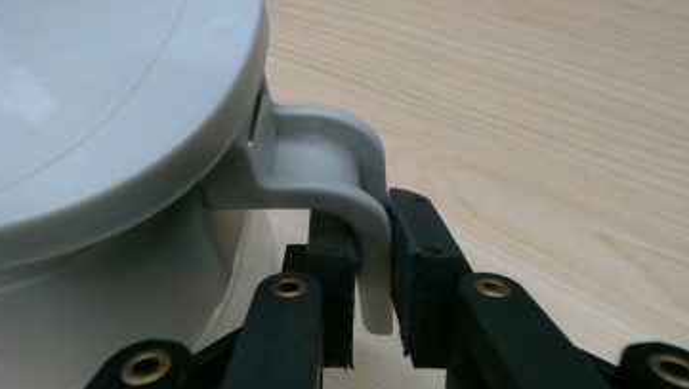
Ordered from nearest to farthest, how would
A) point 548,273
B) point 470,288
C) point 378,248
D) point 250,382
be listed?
point 250,382 → point 470,288 → point 378,248 → point 548,273

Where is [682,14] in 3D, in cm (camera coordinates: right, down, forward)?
(23.6, -12.6, 29.7)

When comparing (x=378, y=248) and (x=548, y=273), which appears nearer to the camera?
(x=378, y=248)

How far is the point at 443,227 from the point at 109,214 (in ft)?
0.20

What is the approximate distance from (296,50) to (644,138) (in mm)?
202

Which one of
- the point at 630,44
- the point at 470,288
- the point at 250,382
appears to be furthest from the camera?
the point at 630,44

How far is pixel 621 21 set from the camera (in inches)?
11.42

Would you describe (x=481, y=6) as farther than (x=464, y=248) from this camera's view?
Yes

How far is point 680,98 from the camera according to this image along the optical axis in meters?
0.24

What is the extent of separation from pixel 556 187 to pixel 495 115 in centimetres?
5.3

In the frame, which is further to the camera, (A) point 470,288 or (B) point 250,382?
(A) point 470,288

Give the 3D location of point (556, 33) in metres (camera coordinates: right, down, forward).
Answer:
(0.141, -0.108, 0.280)

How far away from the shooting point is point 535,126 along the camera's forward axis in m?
0.22

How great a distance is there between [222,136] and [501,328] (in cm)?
5.0

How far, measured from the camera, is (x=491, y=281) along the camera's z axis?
7.4 cm

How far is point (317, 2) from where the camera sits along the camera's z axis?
0.30 meters

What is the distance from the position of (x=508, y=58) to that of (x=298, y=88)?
0.436 feet

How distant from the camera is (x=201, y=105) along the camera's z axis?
6.0 cm

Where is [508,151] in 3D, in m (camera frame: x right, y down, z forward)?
(0.083, -0.022, 0.213)

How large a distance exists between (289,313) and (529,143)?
7.51 inches

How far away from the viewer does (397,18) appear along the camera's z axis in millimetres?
289

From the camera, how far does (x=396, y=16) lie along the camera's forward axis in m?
0.29

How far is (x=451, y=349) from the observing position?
0.08 m
